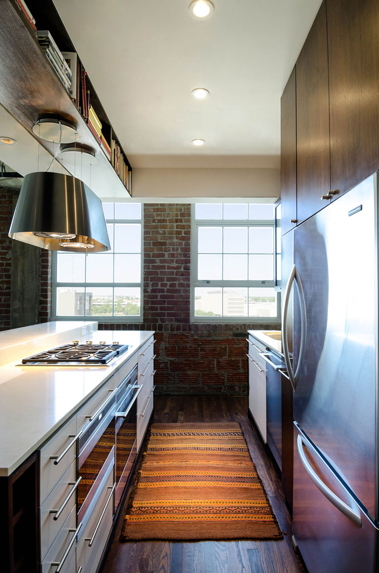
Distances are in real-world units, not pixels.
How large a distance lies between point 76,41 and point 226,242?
3.23 meters

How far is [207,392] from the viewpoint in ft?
15.2

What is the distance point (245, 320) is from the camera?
4.76 m

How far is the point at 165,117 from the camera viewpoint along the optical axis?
2783 mm

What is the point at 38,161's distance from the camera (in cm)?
254

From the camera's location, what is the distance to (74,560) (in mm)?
1240

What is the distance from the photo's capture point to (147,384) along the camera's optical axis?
3.31 meters

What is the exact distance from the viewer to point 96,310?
4871 mm

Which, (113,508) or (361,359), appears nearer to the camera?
(361,359)

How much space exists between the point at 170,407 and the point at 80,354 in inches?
89.5

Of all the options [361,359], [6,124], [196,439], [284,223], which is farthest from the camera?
[196,439]

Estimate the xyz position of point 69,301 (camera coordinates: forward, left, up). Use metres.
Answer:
(4.89, 1.70, -0.21)

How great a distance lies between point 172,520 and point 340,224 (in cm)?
192

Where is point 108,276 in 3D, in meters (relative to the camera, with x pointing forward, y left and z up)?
(4.89, 1.15, 0.14)

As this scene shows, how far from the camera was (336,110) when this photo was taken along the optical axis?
55.1 inches

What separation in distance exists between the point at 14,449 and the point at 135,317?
3.87 metres

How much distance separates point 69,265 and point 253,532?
3.98 meters

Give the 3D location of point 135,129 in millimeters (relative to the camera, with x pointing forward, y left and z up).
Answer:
(2980, 468, 1355)

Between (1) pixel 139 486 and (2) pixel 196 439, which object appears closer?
(1) pixel 139 486

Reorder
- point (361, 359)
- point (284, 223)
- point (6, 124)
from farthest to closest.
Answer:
point (284, 223) > point (6, 124) > point (361, 359)

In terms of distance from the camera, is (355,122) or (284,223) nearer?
(355,122)

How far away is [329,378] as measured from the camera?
1.32 meters

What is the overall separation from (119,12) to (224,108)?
43.6 inches
